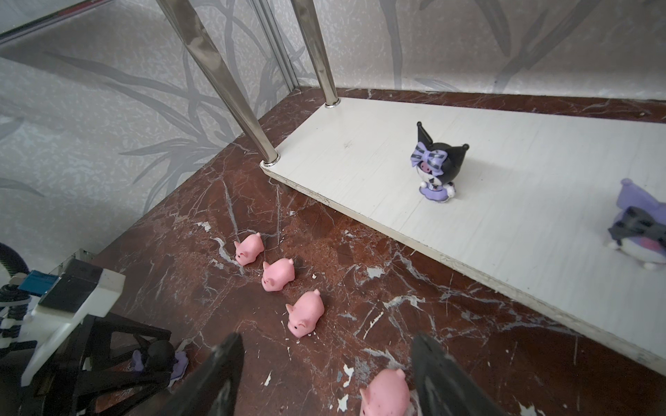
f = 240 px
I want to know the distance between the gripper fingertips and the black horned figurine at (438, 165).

161 millimeters.

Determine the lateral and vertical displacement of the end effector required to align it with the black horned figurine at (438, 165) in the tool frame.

Right 97 millimeters, up 30 millimeters.

